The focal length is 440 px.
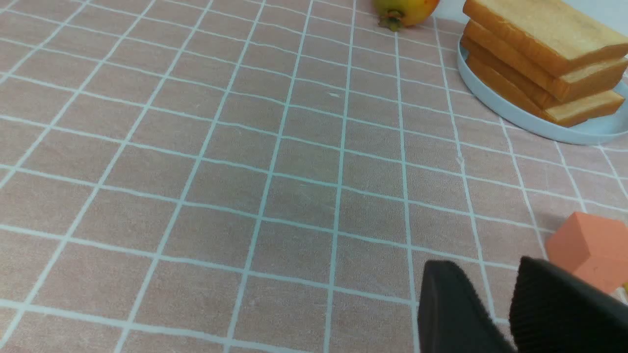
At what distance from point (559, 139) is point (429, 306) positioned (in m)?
0.362

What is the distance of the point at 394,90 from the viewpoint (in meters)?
0.428

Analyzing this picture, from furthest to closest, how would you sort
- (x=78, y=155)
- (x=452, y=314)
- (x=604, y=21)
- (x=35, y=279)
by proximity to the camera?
1. (x=604, y=21)
2. (x=78, y=155)
3. (x=35, y=279)
4. (x=452, y=314)

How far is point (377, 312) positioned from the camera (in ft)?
0.826

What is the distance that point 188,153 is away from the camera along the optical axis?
0.987 feet

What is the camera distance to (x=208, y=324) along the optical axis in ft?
0.722

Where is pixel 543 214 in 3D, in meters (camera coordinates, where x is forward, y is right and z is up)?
(0.341, 0.174, -0.025)

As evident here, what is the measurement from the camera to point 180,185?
27.9 cm

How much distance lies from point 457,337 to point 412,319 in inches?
7.02

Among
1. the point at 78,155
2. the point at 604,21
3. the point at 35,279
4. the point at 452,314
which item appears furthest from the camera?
the point at 604,21

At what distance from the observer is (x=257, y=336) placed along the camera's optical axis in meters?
0.222

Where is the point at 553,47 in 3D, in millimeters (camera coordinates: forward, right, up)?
(365, 194, 111)

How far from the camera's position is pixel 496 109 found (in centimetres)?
41.2

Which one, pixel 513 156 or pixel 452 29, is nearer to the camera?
pixel 513 156

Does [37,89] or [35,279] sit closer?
[35,279]

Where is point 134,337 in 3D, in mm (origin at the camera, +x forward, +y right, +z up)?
(206, -84, -72)

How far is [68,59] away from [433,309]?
0.344 m

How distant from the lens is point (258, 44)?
432 millimetres

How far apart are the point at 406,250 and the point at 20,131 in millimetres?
254

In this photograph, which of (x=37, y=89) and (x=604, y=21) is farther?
(x=604, y=21)

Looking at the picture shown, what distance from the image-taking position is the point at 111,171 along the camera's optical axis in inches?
10.72

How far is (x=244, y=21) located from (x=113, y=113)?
20.2 centimetres

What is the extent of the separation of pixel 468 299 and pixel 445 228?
22.9 cm
